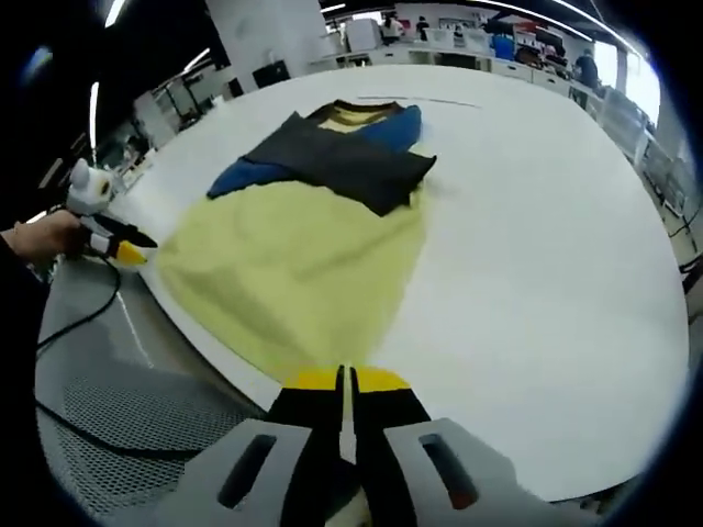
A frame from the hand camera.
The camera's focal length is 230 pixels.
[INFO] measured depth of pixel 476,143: 10 inches
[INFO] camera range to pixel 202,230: 11 inches
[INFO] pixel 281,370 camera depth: 6 inches
